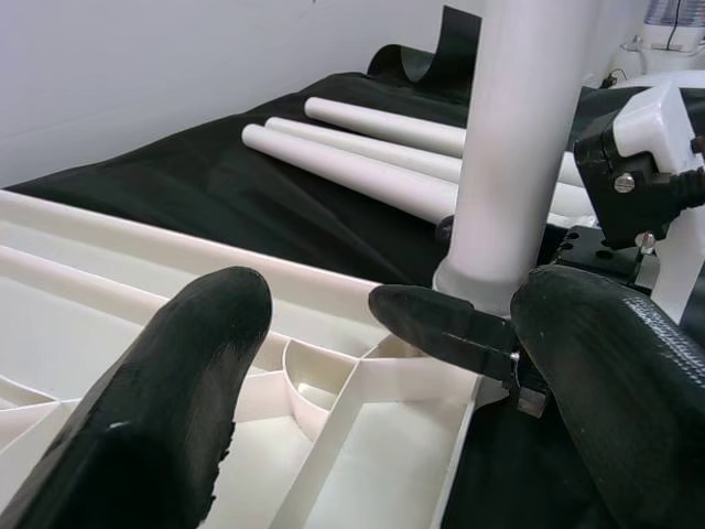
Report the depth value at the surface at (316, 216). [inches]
14.3
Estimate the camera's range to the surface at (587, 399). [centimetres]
7.4
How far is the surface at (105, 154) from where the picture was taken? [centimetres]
51.2
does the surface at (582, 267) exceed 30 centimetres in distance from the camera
No
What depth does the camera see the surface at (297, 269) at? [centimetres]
23.9
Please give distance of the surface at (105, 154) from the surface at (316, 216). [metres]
0.312
